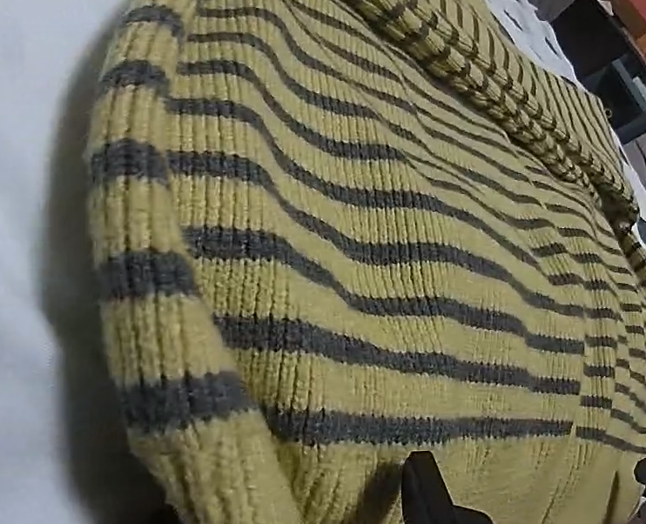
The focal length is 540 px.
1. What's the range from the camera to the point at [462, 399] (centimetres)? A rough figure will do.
Approximately 15 cm.
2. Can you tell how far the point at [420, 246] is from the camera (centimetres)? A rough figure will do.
It's 15 cm away.
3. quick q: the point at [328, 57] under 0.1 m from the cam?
no
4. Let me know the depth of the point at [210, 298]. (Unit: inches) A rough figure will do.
About 4 in from the camera.
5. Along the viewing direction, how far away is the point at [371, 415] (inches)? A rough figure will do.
Somewhere near 4 in.
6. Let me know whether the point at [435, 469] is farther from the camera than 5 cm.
yes
